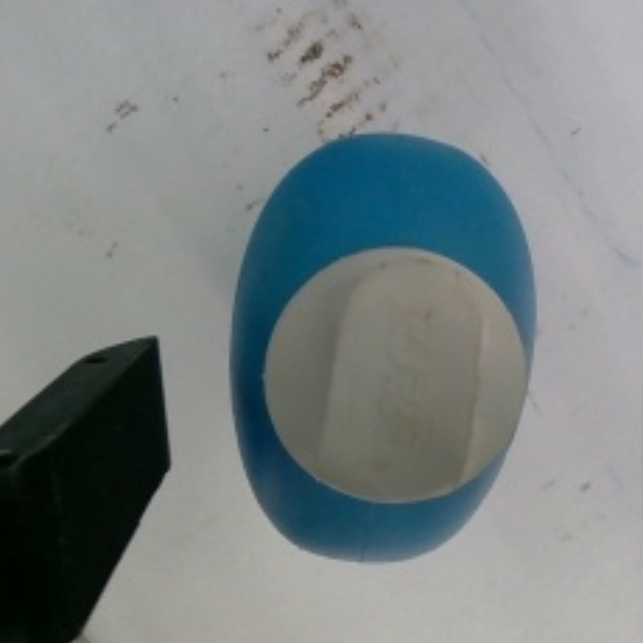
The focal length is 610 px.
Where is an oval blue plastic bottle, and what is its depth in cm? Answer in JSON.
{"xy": [387, 314], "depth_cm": 6.6}
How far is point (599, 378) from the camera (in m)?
0.267
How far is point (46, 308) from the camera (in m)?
0.262
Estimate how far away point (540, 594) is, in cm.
28.2
